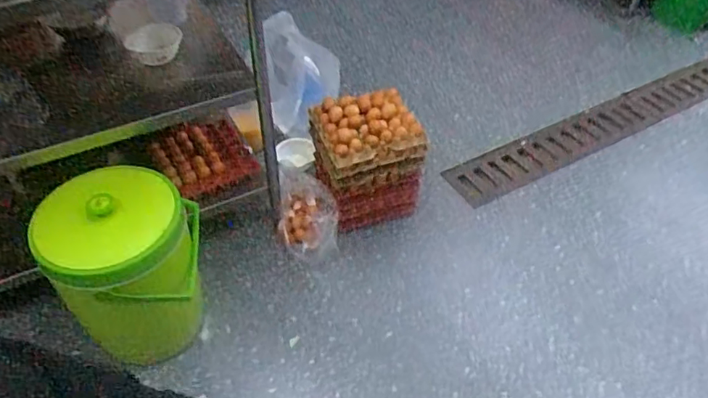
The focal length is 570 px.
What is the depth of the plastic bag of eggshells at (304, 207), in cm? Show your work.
Endpoints: (308, 174), (306, 261)
Real span ≈ 28.2 cm
Span in the image = √((308 − 306)² + (261 − 174)²) = 87 px
Depth = focal length × real span ÷ span in the image = 570 × 28.2 ÷ 87 = 184.8 cm
